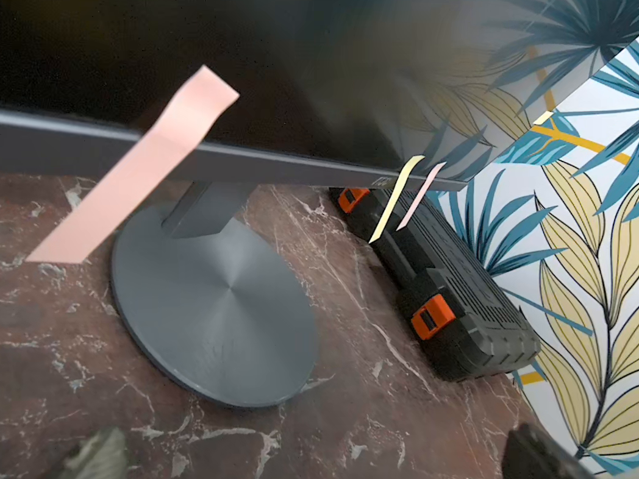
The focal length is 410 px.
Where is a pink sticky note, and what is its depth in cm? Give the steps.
Pixel: (202, 100)
Edge pixels: (57, 263), (221, 79)
Span in pixels = sqrt((221 - 57)**2 + (263 - 79)**2) = 246 px
True span ~ 7.5 cm
Depth = focal length * true span / span in pixels = 410 * 7.5 / 246 = 12.5 cm
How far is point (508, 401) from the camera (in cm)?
62.9
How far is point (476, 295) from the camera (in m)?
0.614
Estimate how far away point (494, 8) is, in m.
0.184
